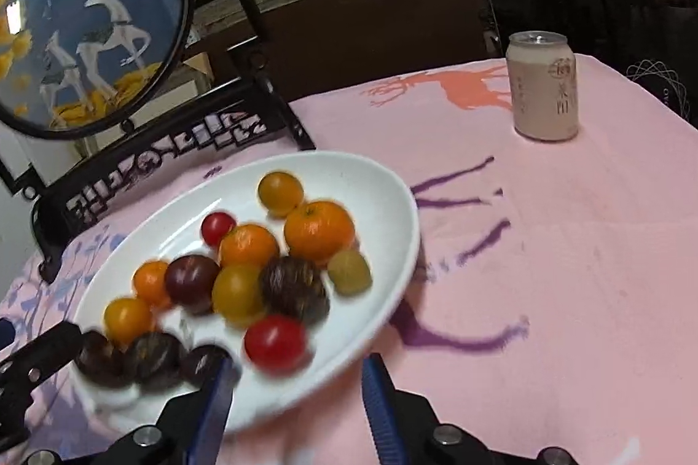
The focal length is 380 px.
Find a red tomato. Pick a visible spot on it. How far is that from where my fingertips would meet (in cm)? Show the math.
Where the fingertips would meet: pixel (302, 372), depth ≈ 12.9 cm
Red tomato: pixel (275, 343), depth ≈ 17.9 cm
Ahead = object depth − fingertip depth = 17.9 − 12.9 = 5.0 cm
Right of the fingertips ≈ -1.3 cm
Down from the fingertips ≈ -0.1 cm
Straight-line distance = √(ahead² + right² + down²) = √(5.0² + (-1.3)² + (-0.1)²) = 5.2 cm
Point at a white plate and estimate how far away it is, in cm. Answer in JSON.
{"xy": [381, 206], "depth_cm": 24.5}
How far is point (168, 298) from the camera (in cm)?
25.8
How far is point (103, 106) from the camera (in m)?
0.39
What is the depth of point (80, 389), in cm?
19.2
